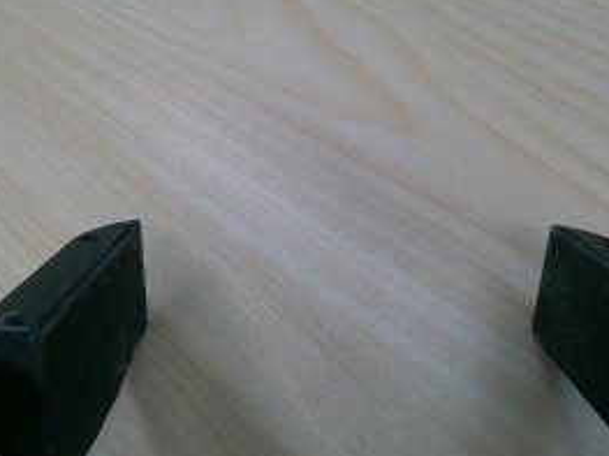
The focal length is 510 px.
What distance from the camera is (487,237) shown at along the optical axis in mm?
115

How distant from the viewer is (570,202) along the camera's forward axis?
11.9 cm

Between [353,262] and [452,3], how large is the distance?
0.09 meters

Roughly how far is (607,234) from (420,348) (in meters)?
0.05

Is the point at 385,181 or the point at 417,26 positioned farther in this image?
the point at 417,26

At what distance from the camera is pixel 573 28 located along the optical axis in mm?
145

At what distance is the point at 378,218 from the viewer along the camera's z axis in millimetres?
116

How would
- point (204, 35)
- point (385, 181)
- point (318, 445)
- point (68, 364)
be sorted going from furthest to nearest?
point (204, 35), point (385, 181), point (318, 445), point (68, 364)

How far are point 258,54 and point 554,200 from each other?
8.5cm

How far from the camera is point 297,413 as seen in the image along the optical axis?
97mm

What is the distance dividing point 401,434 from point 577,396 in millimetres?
36

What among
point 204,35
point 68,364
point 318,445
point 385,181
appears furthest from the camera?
point 204,35

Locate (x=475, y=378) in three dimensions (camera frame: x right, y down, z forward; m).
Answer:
(0.034, 0.030, 0.101)

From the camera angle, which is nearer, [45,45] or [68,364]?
[68,364]

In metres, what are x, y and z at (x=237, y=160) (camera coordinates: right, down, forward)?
(-0.016, -0.016, 0.122)

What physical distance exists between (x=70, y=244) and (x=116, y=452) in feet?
0.14

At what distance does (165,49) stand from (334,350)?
94 mm

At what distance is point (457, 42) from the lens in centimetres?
14.2

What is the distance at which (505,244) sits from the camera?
0.11m

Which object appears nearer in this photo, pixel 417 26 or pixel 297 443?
pixel 297 443

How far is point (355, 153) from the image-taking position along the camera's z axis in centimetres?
12.4

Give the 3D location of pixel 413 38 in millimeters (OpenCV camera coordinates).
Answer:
(31, -54, 143)

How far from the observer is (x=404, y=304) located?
4.22 inches
